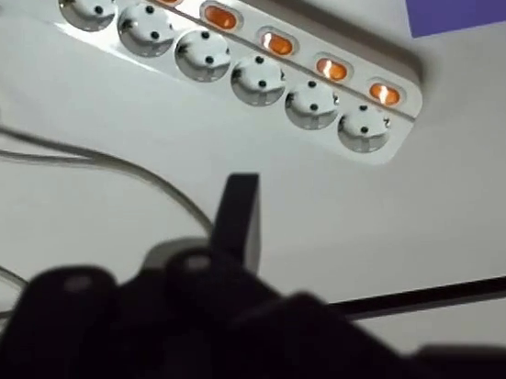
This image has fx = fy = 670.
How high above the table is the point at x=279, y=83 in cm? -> 2.5
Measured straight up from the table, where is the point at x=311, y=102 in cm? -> 2.9
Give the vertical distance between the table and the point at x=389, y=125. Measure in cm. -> 3.8
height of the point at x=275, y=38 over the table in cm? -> 3.3
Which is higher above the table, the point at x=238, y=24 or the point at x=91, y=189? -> point at x=238, y=24
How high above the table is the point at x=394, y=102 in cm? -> 3.6
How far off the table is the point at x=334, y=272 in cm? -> 0.0
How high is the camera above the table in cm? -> 47.4
